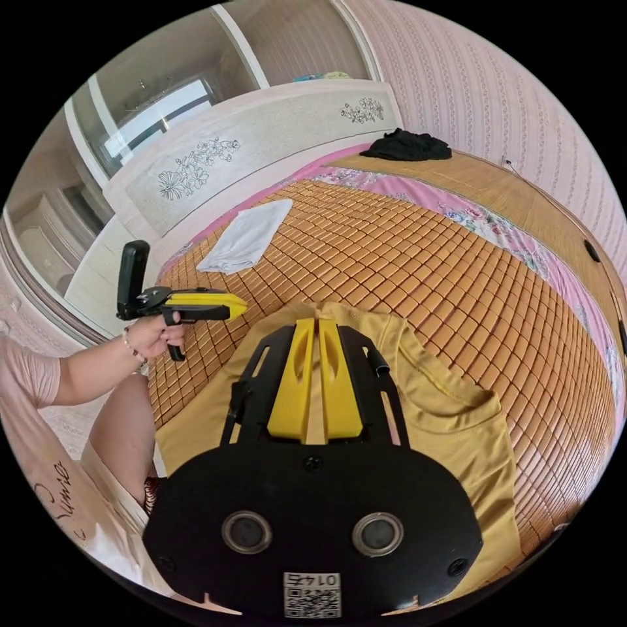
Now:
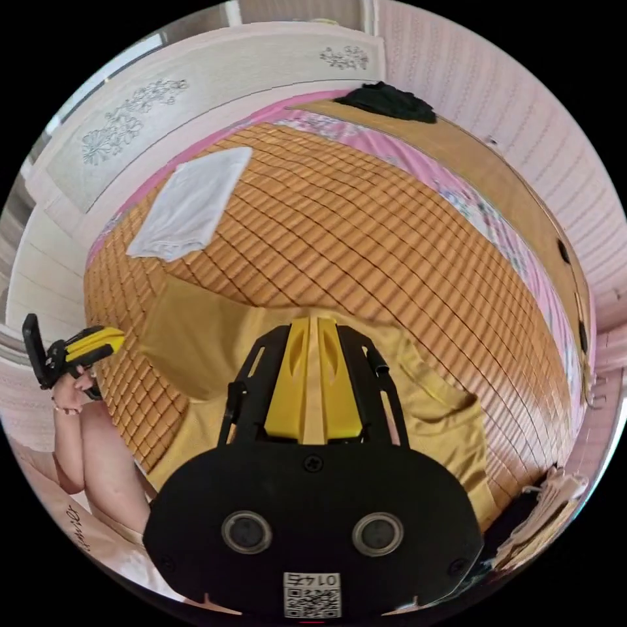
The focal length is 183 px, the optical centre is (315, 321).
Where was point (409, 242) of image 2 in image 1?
[411, 255]
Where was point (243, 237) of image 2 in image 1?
[281, 259]
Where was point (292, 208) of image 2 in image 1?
[317, 238]
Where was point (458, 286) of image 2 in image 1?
[465, 287]
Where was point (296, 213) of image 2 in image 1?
[320, 242]
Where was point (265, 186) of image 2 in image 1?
[300, 226]
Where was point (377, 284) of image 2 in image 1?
[379, 286]
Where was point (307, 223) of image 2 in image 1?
[326, 247]
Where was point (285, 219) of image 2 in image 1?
[311, 246]
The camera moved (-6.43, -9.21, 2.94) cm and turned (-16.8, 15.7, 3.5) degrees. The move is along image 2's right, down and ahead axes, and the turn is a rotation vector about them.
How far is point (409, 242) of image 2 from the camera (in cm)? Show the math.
In image 1: (411, 255)
Lens distortion: too large to triangulate
Estimated depth: about 25.7 cm
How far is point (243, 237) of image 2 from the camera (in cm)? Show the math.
In image 1: (281, 259)
Lens distortion: too large to triangulate
Estimated depth: about 26.4 cm
